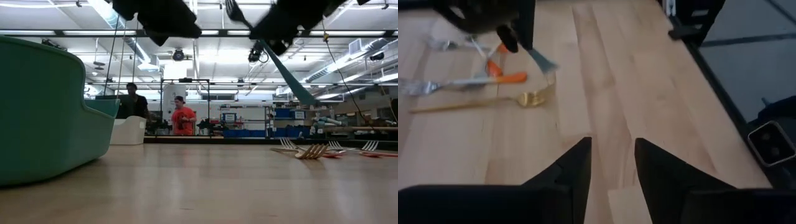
[request] Quick sanity check: is the silver fork at (423, 86) closer than 8.5 inches to the end effector tips? (Y/N)
[reply] N
[request] How far must the arm move sideways so the gripper is aligned with the gold fork at (485, 102) in inches? A rough figure will do.
[reply] 7 inches to the left
[request] What's the approach-axis offset to the gold fork at (485, 102) from the fingertips in inches? A rough figure will do.
[reply] around 7 inches
